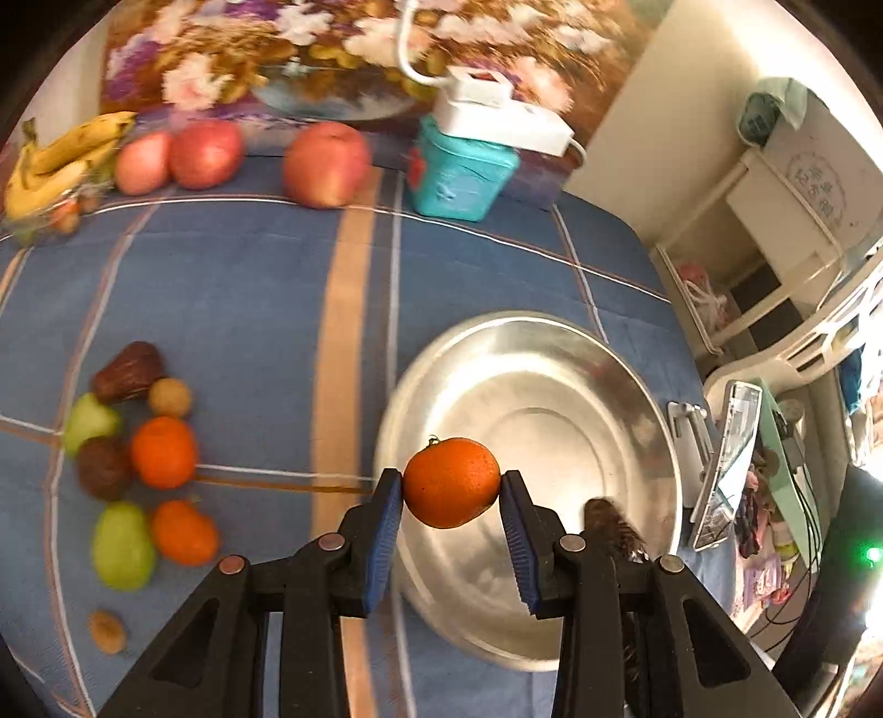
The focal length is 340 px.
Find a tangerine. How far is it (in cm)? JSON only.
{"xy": [452, 481], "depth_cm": 10.5}
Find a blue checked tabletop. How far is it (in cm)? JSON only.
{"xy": [232, 288], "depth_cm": 19.0}
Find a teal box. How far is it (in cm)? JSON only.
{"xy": [464, 176], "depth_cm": 24.6}
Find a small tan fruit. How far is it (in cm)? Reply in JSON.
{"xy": [170, 396], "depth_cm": 13.8}
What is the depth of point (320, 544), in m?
0.07
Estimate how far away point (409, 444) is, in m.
0.18
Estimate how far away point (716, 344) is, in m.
0.39
